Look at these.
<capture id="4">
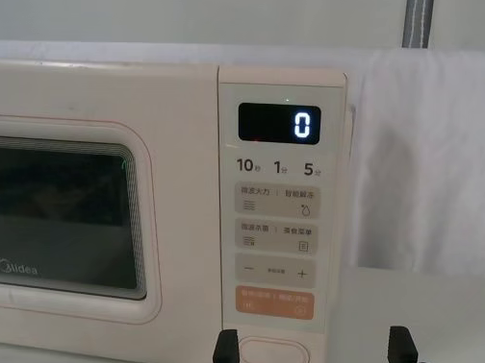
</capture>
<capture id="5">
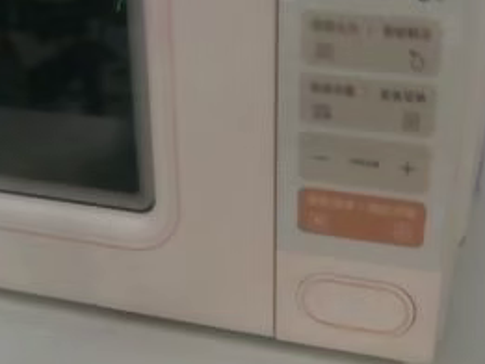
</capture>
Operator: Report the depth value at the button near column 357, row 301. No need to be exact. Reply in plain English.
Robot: Seen from the camera, the button near column 357, row 301 lies at a depth of 34 cm.
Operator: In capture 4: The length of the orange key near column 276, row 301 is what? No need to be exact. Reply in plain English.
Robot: In the real world, the longest dimension of the orange key near column 276, row 301 is about 6 cm.
